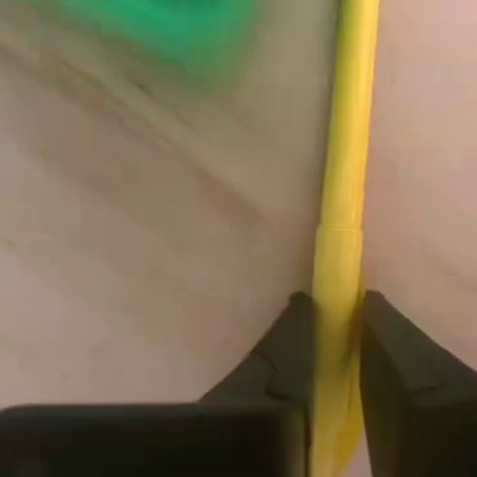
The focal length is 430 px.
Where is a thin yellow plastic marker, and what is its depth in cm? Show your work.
Position in the image: (338, 280)
Edges: (317, 237), (362, 239)
Size in the image = √((362 − 317)² + (239 − 237)²) = 45 px
Real size ≈ 1.1 cm
Depth = focal length × real size ÷ size in the image = 430 × 1.1 ÷ 45 = 10.5 cm
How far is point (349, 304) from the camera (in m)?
0.101
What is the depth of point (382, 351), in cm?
7.4
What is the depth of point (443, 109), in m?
0.111
